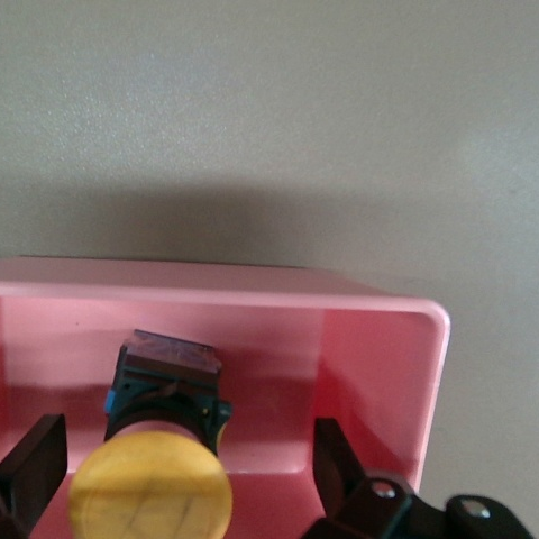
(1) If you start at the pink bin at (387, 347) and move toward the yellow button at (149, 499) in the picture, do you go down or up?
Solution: down
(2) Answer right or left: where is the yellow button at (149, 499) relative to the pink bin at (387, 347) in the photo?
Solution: left
